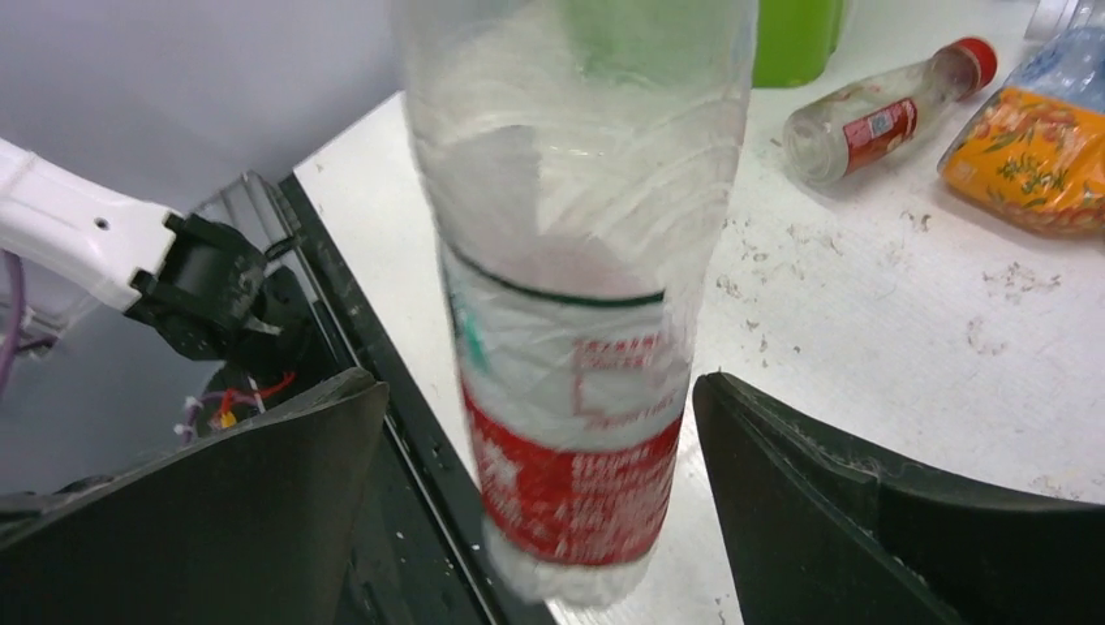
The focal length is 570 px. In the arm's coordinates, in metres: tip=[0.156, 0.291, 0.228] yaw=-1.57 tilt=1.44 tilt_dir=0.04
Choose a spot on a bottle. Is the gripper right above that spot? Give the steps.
Bottle: at (876, 113)
Going straight down, the gripper lands at: (666, 537)
Gap right in the image ≈ 0.174 m
Gap up in the image ≈ 0.243 m
Image right, in the arm's axes = (cos(yaw), sin(yaw)) = (cos(-1.57), sin(-1.57)) = (0.001, -1.000)
Image up, in the arm's axes = (-sin(yaw), cos(yaw)) = (1.000, 0.001)
Move = gap right * image right + gap up * image up = 0.174 * (0.001, -1.000) + 0.243 * (1.000, 0.001) = (0.243, -0.174) m
Goal = tip + move = (0.156, 0.291) + (0.243, -0.174) = (0.399, 0.117) m
Distance to move = sqrt(0.243^2 + (-0.174)^2) = 0.299 m
Lined up (within 0.02 m)? 0.299 >= 0.02, so no
